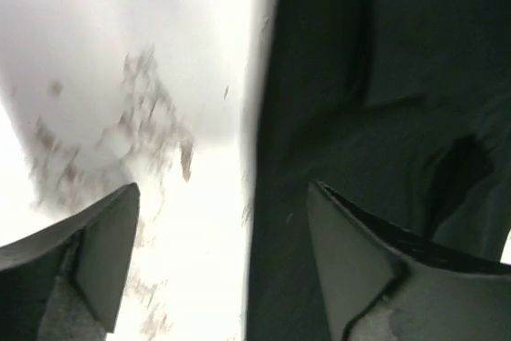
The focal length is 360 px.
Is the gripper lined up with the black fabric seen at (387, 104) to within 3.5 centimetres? no
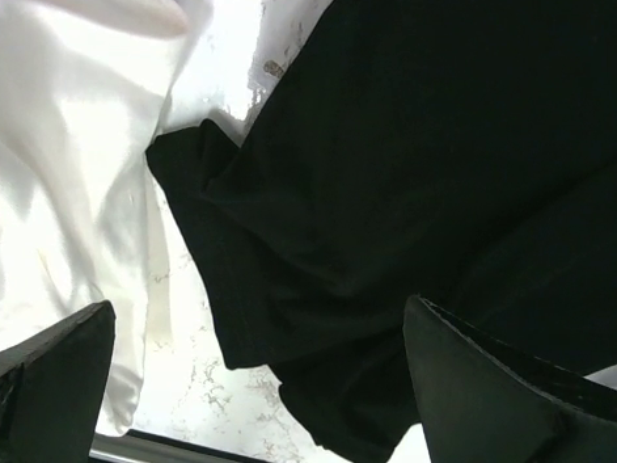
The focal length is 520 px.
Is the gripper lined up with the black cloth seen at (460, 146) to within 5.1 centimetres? no
